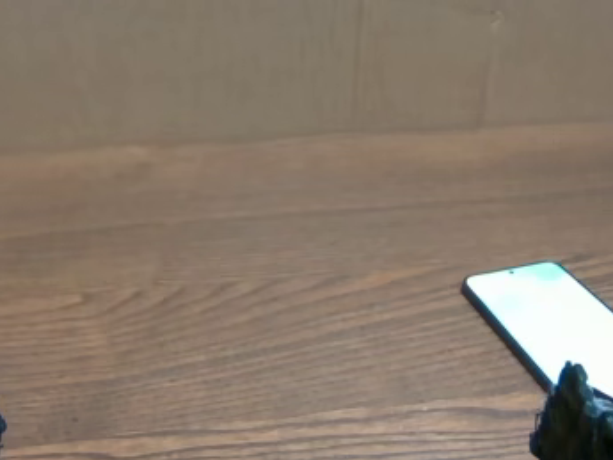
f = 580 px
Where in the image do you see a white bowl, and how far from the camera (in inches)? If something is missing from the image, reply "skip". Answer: skip
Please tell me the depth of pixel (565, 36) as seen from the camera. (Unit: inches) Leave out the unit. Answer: 24.5
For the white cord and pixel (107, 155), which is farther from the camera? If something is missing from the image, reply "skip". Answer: skip
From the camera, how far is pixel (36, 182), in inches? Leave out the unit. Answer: 20.9
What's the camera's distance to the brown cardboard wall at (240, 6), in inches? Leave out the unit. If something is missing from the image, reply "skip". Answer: 21.8
